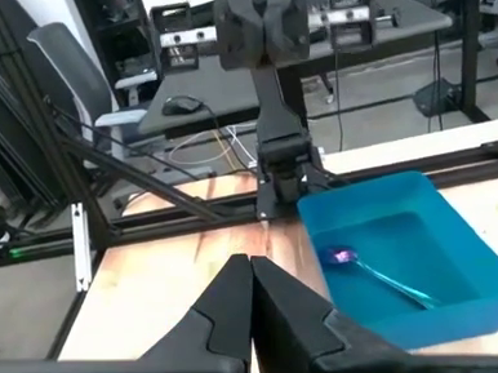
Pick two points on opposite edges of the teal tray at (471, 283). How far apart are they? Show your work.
Real size ≈ 26.9 cm
Edges: (332, 188), (470, 338)
Size in the image = √((470 - 332)² + (338 - 188)²) = 204 px
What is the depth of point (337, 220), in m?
0.654
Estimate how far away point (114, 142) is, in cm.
200.0
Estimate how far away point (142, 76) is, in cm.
244.0
